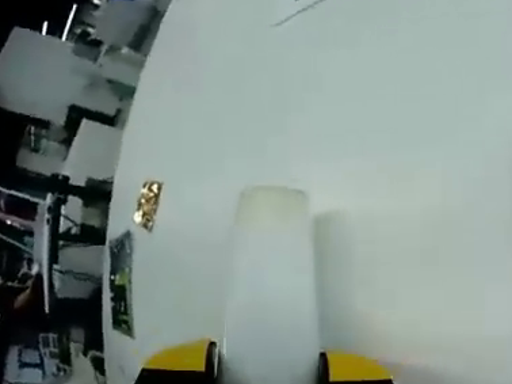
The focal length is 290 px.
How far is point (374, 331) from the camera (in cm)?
13.1
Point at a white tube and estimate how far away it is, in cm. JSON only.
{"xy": [268, 364], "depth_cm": 8.7}
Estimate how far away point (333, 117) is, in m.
0.173
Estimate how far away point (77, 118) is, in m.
3.343
